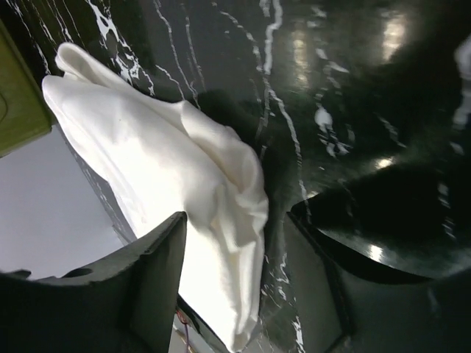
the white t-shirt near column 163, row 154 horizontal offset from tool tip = left 0.039 m
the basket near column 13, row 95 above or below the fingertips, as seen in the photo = above
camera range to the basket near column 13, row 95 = 0.395 m
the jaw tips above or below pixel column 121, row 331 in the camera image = above
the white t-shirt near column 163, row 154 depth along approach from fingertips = 0.030 m
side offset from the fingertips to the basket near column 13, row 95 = left 0.309 m
